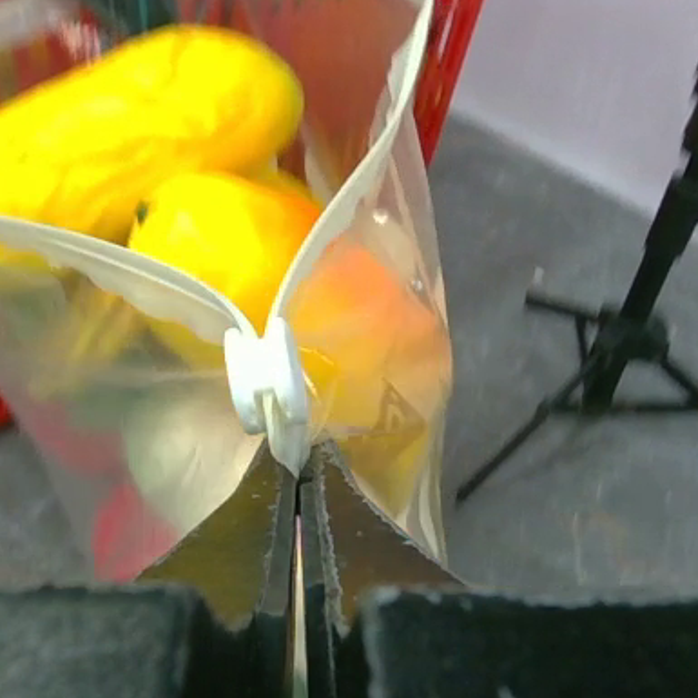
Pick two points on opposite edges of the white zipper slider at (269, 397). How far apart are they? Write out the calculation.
Real size ≈ 1.1 cm
Edges: (234, 408), (307, 387)
Size in pixels = √((307 − 234)² + (408 − 387)²) = 76 px
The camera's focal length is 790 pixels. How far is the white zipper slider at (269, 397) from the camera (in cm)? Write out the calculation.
Depth = focal length × real size / size in pixels = 790 × 1.1 / 76 = 11.4 cm
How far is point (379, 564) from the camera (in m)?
0.083
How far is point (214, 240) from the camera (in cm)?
18.9
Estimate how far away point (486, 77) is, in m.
0.749
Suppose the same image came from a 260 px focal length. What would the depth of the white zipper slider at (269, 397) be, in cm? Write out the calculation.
Depth = focal length × real size / size in pixels = 260 × 1.1 / 76 = 3.8 cm
